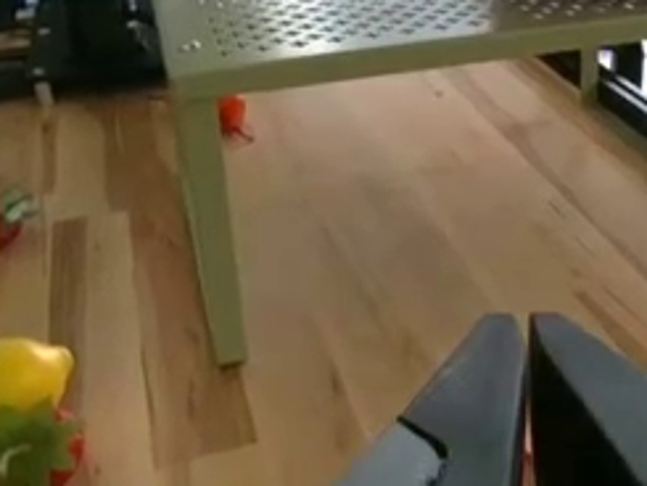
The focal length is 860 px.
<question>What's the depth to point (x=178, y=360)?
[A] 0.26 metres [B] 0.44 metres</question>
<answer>[B] 0.44 metres</answer>
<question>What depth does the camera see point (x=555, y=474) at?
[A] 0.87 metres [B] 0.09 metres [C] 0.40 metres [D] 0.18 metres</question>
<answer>[B] 0.09 metres</answer>
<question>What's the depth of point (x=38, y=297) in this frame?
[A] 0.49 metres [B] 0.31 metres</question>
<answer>[A] 0.49 metres</answer>
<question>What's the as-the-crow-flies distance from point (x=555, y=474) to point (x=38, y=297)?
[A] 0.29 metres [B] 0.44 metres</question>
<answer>[B] 0.44 metres</answer>
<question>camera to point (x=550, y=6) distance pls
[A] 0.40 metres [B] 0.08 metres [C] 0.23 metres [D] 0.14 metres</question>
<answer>[A] 0.40 metres</answer>
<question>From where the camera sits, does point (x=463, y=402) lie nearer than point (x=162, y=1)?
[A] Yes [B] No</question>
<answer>[A] Yes</answer>
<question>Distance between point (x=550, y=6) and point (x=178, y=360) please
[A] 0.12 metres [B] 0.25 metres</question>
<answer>[B] 0.25 metres</answer>
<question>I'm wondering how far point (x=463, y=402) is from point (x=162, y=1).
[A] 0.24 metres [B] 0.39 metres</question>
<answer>[B] 0.39 metres</answer>
